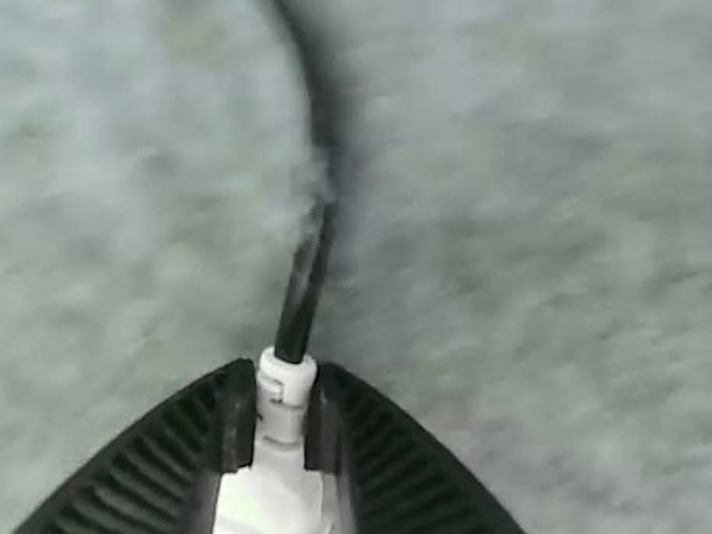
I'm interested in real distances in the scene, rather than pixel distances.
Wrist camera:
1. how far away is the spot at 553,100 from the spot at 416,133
0.7 inches
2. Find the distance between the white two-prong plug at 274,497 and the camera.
5.0 inches
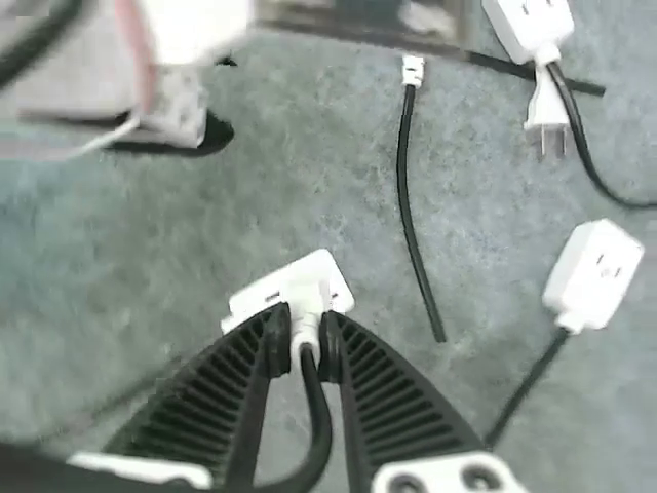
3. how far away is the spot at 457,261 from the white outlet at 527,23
4.8 inches
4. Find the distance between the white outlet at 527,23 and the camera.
9.0 inches
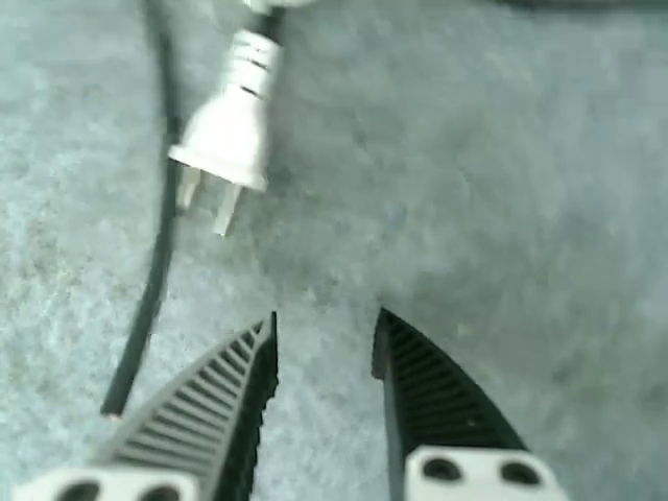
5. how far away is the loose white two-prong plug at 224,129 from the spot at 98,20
2.2 inches
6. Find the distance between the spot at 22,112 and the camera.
5.7 inches
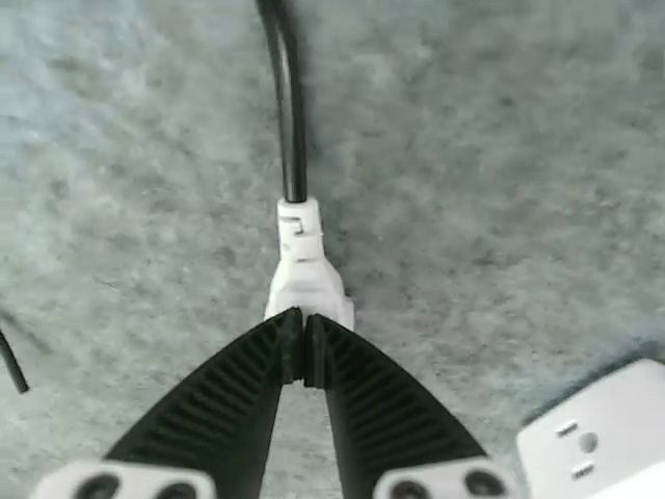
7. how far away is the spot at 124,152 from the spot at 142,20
1.2 inches
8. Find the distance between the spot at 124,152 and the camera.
4.4 inches
